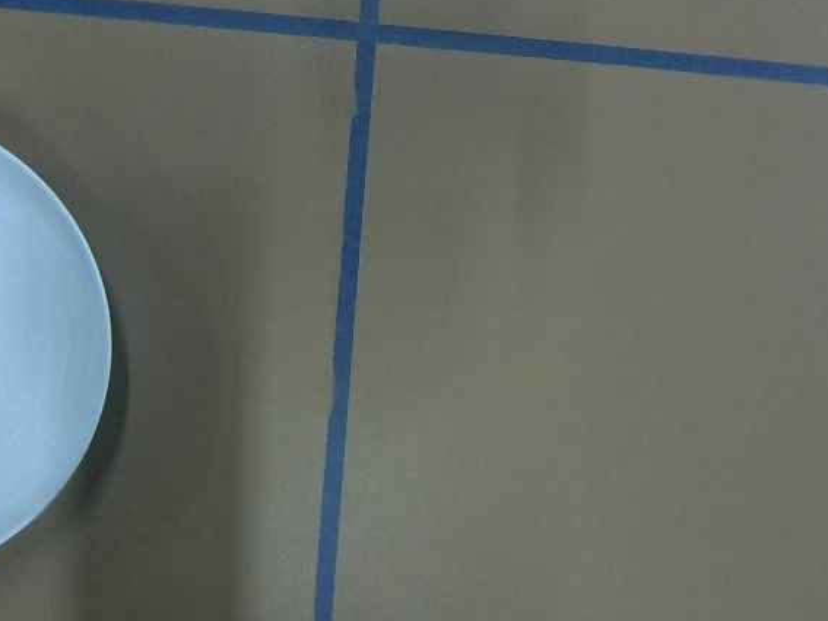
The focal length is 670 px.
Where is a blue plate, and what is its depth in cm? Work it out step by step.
Position in the image: (24, 322)
Edge pixels: (24, 165), (24, 526)
Span in pixels = 526 - 165 = 361 px
Actual span ~ 17.4 cm
Distance from the camera = focal length * actual span / span in pixels = 670 * 17.4 / 361 = 32.3 cm
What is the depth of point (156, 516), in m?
0.359
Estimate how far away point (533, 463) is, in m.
0.371
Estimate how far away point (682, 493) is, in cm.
37.7
